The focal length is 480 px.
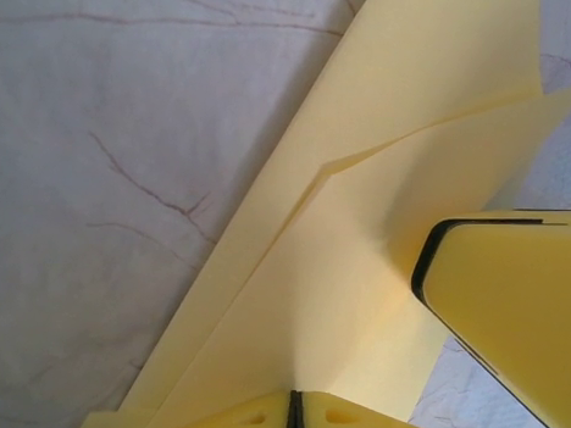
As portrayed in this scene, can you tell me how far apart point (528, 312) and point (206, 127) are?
0.176 ft

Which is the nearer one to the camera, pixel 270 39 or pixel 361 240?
pixel 270 39

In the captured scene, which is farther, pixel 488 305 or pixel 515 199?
pixel 515 199

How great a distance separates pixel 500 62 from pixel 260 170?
0.066 metres

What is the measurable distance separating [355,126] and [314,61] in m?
0.013

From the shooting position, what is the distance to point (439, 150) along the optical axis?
3.79 inches

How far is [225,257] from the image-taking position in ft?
0.227

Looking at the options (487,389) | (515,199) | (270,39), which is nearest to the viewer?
(270,39)

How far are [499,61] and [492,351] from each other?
63mm

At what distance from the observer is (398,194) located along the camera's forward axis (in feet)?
0.299

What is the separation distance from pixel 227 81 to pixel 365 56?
0.082ft

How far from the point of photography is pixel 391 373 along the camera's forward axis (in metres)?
0.117

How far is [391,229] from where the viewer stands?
0.094 metres

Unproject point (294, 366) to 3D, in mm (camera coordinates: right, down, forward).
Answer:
(2, 28, 87)

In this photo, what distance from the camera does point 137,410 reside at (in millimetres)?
66

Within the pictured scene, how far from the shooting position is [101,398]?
0.203 feet

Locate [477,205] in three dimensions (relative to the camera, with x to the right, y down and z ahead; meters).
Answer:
(0.047, -0.002, 0.118)

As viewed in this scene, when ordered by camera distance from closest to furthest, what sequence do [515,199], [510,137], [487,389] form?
[510,137] < [515,199] < [487,389]

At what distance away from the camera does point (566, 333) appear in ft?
0.219

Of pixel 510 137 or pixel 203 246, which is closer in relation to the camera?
pixel 203 246

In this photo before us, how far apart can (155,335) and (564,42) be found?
0.131m

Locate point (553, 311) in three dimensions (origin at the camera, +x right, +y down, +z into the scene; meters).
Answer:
(0.039, 0.014, 0.068)

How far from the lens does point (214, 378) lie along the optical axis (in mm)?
74
